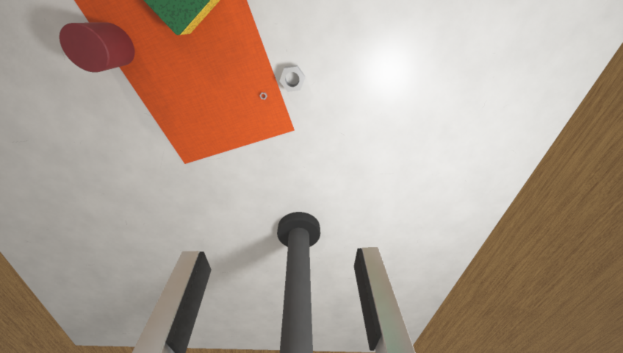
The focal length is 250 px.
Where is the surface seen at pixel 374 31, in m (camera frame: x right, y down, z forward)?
(0.086, -0.198, 0.337)

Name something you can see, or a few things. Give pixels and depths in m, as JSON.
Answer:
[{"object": "cylinder", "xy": [96, 45], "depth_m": 0.288}, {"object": "nut", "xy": [286, 84], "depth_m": 0.355}]

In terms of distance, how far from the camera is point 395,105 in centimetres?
39.3

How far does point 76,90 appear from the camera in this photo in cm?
36.7

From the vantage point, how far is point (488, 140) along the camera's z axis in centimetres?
42.9

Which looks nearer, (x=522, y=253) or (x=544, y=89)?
(x=544, y=89)

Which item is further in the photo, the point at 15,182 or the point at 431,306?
the point at 431,306

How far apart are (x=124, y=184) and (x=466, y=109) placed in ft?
2.00

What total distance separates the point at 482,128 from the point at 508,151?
7.9 cm

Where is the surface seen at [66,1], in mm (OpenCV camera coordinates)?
(-307, -220, 310)

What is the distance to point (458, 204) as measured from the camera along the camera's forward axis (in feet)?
1.66

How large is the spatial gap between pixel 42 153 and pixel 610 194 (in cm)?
266.8

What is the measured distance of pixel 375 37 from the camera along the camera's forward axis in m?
0.34

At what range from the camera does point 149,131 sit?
40.4 centimetres

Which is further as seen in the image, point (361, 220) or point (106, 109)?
point (361, 220)

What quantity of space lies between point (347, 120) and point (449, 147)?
0.19 metres

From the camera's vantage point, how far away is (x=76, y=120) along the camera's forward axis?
391 mm

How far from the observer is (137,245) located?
54.2 cm
